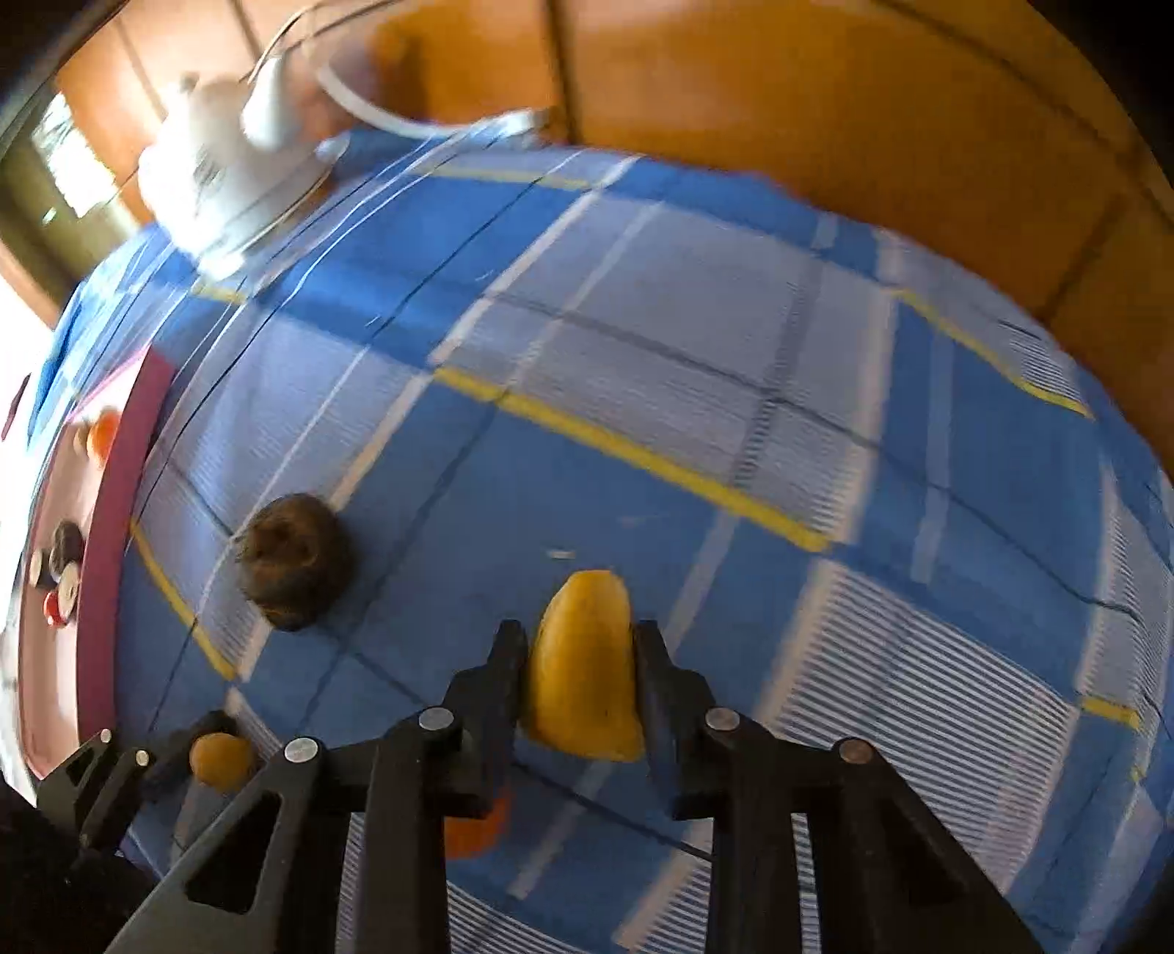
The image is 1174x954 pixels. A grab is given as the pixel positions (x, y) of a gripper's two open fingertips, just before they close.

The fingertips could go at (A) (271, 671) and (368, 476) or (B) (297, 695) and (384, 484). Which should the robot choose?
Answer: A

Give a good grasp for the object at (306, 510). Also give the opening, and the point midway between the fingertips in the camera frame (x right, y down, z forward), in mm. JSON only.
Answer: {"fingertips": [[272, 646], [341, 488]], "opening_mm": 66, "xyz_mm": [-101, 20, 144]}

